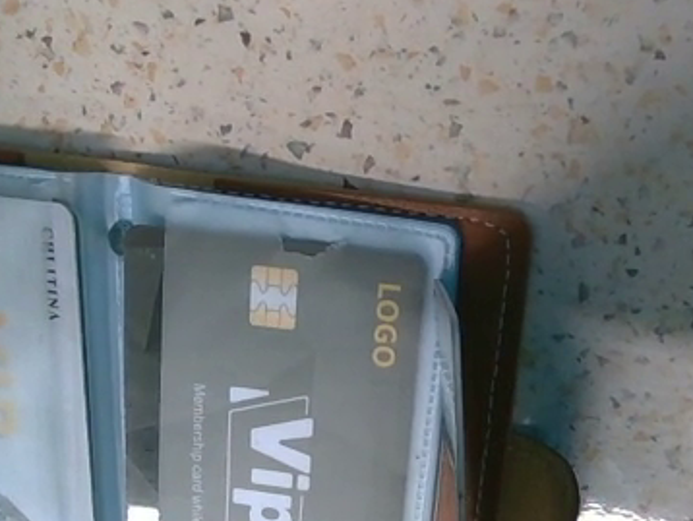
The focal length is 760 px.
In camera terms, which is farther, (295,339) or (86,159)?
(86,159)

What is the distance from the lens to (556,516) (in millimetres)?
133

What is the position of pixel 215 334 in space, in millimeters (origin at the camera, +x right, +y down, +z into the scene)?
(-23, 14, 141)

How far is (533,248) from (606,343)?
2.1 cm

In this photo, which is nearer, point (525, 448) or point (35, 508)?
point (525, 448)

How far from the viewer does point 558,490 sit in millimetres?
133

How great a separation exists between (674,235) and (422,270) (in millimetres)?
42

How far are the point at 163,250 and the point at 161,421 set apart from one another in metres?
0.033

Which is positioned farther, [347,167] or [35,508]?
[35,508]

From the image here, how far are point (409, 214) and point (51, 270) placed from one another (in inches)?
2.72

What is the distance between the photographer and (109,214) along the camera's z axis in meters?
0.148

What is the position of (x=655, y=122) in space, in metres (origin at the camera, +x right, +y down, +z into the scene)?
(0.050, -0.022, 0.118)

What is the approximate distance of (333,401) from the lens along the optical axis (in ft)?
0.447

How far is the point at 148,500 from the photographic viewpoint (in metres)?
0.155

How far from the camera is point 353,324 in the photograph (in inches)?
5.20

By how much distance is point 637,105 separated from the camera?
118mm

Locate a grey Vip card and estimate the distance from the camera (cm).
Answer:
(301,427), 13.9 cm

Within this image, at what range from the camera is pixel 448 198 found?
0.133 m
